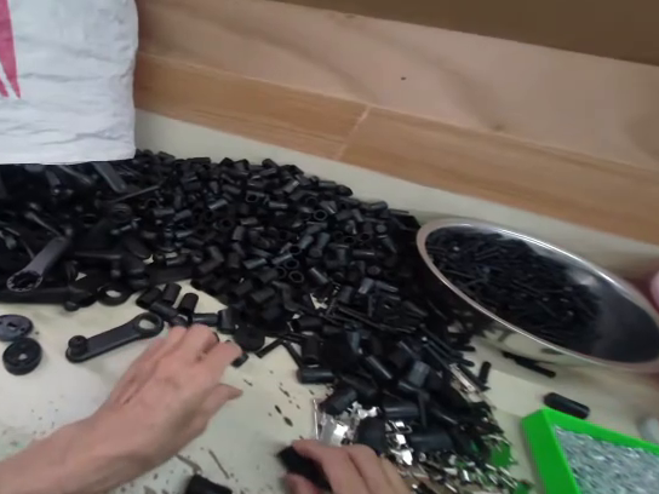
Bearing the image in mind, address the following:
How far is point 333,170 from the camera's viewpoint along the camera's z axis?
2.053 feet

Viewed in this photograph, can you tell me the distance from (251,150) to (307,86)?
0.502 ft

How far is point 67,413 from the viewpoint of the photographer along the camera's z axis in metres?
0.27

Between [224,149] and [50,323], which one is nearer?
[50,323]

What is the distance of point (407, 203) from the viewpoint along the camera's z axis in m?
0.66

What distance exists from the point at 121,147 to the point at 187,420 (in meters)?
0.42

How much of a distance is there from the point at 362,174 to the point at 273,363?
402mm

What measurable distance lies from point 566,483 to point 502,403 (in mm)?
89

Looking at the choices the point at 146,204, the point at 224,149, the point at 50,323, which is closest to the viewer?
the point at 50,323

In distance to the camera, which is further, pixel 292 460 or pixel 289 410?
pixel 289 410

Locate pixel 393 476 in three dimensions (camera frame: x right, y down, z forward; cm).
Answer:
(3.5, 20.2, 30.6)

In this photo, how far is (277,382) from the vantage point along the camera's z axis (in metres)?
0.38

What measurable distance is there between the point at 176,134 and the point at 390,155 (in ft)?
1.18

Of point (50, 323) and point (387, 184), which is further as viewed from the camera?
point (387, 184)

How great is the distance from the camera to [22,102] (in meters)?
0.29

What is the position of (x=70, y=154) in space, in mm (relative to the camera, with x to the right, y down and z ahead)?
(-286, -138, 354)

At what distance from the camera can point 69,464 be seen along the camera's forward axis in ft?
0.64

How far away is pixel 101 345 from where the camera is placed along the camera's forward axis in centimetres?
32.0

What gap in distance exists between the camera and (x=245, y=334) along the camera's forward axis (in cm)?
40.0

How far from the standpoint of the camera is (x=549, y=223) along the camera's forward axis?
2.213ft

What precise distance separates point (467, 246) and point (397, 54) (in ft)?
1.19

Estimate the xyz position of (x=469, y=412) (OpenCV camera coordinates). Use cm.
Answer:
(11.3, 19.3, 42.3)

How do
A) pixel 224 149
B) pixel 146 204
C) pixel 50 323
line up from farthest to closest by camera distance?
pixel 224 149, pixel 146 204, pixel 50 323
